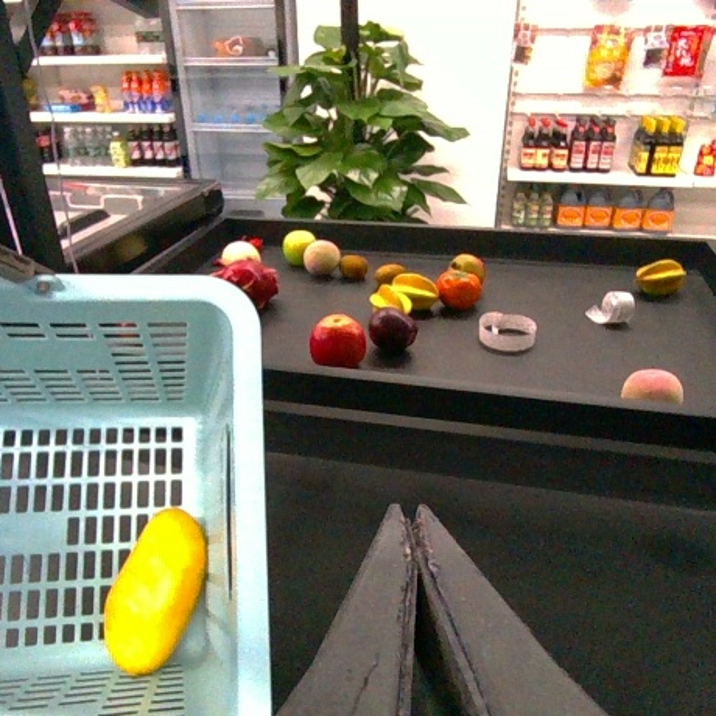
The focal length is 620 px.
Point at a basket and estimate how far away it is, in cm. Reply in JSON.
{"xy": [240, 467], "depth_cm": 35.8}
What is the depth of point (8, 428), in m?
0.516
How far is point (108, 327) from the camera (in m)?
0.392
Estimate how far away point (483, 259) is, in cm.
144.2
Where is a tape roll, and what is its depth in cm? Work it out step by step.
Location: (506, 330)
Opposite edges: (478, 333), (536, 333)
Apparent size = 536 - 478 = 58 px
Actual size: about 10.0 cm
Distance from the camera = focal length * actual size / apparent size = 620 * 10.0 / 58 = 106.9 cm
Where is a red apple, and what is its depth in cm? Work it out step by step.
Location: (338, 340)
Opposite edges: (310, 337), (368, 343)
Apparent size = sqrt((368 - 310)^2 + (343 - 337)^2) = 58 px
Actual size: about 9.5 cm
Distance from the camera = focal length * actual size / apparent size = 620 * 9.5 / 58 = 101.6 cm
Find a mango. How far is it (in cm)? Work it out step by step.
Location: (156, 593)
Opposite edges: (119, 572), (193, 612)
Apparent size = sqrt((193 - 119)^2 + (612 - 572)^2) = 84 px
Actual size: about 6.4 cm
Distance from the camera = focal length * actual size / apparent size = 620 * 6.4 / 84 = 47.2 cm
